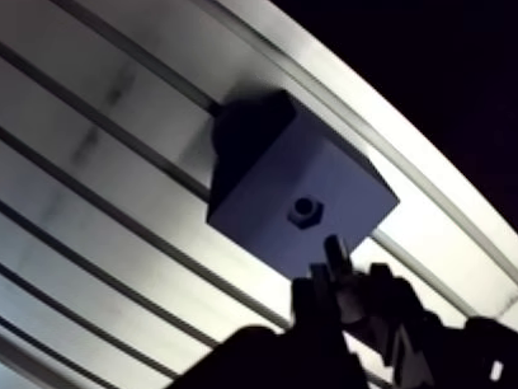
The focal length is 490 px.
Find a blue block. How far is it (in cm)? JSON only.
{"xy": [292, 182], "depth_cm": 24.7}
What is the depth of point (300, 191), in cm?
25.0
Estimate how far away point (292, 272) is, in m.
0.272
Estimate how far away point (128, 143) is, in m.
0.309
